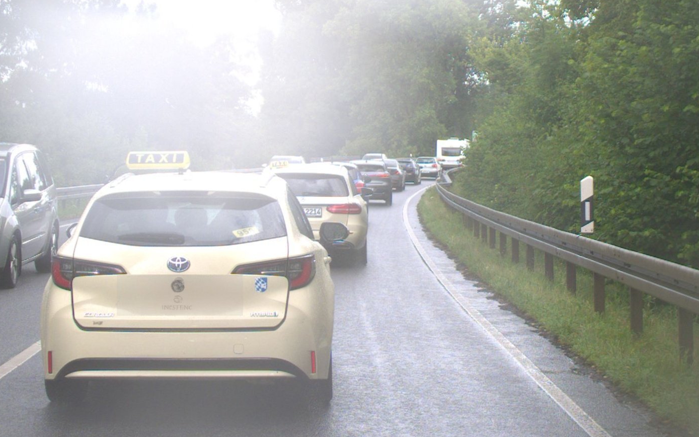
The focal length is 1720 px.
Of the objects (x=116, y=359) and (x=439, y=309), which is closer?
(x=116, y=359)

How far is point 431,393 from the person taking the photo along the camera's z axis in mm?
11458

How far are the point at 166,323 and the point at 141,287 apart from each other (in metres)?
0.24

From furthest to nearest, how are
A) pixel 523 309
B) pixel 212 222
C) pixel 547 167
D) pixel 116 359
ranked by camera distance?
pixel 547 167
pixel 523 309
pixel 212 222
pixel 116 359

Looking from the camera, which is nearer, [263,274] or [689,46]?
[263,274]

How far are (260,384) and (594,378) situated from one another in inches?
144

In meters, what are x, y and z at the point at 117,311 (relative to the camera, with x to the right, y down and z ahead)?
(-1.28, 0.51, 9.48)

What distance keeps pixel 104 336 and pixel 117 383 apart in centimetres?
27

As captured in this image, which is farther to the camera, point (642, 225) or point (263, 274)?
point (642, 225)

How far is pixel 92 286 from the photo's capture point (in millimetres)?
9529

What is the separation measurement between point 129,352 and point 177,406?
0.74m

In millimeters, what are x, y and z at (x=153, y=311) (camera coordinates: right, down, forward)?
(-1082, 514, 9521)

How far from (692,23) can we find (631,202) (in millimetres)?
2024

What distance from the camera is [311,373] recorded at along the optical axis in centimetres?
962

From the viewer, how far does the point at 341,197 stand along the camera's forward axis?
24221 millimetres

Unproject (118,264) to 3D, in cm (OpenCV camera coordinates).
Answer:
(-128, 25, 954)

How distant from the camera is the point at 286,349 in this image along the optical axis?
9494 mm

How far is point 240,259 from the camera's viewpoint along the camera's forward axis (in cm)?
954

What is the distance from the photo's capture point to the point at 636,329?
15.9m

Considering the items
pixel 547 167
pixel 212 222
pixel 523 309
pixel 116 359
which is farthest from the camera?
pixel 547 167

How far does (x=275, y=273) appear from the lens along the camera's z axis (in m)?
9.53

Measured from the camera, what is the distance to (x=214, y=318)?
953 cm

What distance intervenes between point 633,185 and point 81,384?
1019 centimetres
